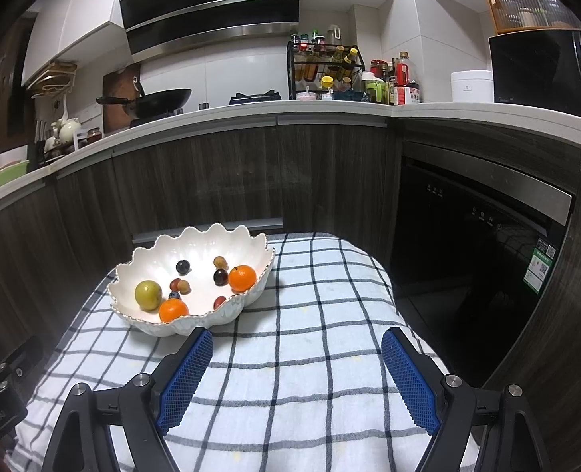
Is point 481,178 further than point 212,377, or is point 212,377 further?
point 481,178

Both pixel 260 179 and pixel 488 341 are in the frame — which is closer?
pixel 488 341

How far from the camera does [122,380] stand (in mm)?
223

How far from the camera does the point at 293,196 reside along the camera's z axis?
80.1 cm

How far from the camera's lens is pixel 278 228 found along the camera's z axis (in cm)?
84.4

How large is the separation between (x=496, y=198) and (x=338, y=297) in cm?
37.0

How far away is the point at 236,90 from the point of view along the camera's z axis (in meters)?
1.109

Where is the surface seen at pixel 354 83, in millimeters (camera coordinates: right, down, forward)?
(288, -720, 961)

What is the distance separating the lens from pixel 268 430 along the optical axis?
181mm

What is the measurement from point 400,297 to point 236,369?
0.738 metres

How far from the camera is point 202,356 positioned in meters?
0.093

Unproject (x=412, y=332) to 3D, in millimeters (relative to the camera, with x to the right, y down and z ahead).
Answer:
(165, 127, 282)

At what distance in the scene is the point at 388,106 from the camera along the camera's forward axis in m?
0.665

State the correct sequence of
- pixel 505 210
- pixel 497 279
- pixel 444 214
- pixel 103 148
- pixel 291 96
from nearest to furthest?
pixel 505 210
pixel 497 279
pixel 444 214
pixel 103 148
pixel 291 96

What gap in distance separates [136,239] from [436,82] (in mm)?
1273

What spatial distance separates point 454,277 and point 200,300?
22.71 inches

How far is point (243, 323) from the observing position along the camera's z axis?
1.089 ft

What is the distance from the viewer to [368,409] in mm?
191

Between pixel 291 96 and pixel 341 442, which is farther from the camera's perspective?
pixel 291 96

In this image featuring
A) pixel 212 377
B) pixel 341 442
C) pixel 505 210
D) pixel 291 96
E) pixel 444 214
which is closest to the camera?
pixel 341 442

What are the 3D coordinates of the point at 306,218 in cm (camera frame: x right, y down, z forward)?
(5.5, -5.9, 83.8)

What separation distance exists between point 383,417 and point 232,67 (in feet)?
4.699

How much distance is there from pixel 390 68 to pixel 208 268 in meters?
1.025
